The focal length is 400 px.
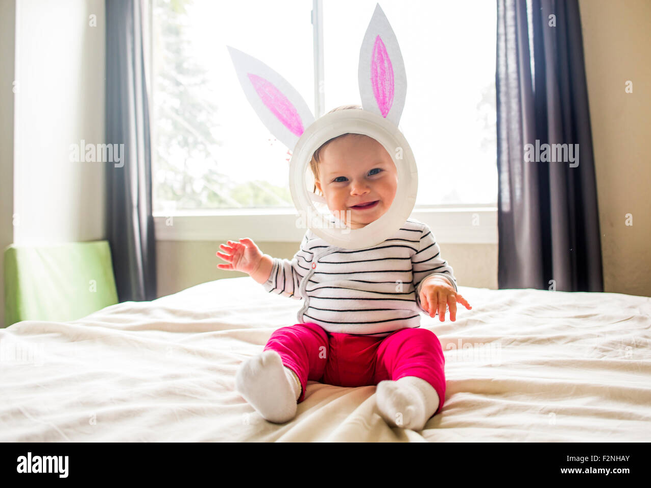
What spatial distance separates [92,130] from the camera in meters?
2.18

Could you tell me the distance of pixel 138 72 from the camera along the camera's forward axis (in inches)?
87.7

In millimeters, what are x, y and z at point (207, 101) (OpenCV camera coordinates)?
(-740, -891, 2494)

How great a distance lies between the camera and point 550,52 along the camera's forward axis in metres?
1.58

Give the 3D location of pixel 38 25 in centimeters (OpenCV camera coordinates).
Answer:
(-134, -102, 186)

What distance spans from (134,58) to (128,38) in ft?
0.34

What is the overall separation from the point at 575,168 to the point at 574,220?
0.68ft

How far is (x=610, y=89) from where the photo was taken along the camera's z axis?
162 centimetres

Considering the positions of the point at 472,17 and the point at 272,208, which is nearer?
the point at 472,17

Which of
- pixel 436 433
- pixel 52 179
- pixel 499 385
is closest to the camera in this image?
pixel 436 433

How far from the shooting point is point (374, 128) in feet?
2.21

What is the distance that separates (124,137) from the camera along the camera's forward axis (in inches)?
86.9

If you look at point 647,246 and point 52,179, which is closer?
point 647,246

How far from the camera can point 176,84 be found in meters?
2.53

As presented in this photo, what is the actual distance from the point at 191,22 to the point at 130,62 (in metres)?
0.51

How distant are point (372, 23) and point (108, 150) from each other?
2.05m

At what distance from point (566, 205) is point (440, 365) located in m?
1.22

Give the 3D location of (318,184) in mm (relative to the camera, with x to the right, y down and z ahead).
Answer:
(-15, -128, 853)

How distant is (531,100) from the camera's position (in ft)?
5.26

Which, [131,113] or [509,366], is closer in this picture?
[509,366]

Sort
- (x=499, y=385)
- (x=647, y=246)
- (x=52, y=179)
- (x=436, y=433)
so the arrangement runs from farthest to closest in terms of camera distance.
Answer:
(x=52, y=179) > (x=647, y=246) > (x=499, y=385) > (x=436, y=433)

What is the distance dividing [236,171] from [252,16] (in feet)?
2.99

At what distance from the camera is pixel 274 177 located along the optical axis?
2.38 meters
